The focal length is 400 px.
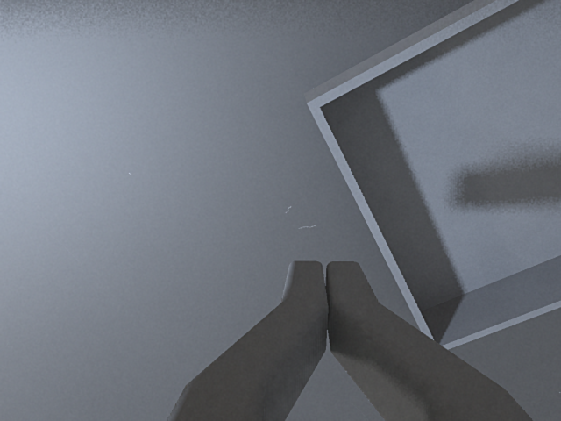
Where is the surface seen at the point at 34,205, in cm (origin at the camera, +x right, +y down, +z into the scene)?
(-11.6, -0.2, 19.1)

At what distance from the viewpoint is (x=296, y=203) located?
188 millimetres

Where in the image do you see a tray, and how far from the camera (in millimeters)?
(459,163), 176 millimeters

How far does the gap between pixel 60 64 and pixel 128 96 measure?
2.9 centimetres

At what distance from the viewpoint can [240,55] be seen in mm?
163

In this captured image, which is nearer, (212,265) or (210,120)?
(210,120)

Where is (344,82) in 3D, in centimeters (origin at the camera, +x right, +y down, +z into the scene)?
(2.2, -4.4, 13.9)

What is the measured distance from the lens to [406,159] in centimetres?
17.5

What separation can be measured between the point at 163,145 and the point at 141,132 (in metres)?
0.01

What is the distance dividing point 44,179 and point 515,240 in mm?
221

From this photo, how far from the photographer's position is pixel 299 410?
0.24m

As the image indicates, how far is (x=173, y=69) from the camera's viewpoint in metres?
0.17

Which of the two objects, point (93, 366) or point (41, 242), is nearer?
point (41, 242)

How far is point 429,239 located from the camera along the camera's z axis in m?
0.19

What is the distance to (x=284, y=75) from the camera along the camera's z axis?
166mm

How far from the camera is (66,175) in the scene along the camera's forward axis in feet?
0.61

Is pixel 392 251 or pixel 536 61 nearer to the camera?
pixel 536 61

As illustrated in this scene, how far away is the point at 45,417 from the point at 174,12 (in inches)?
9.56
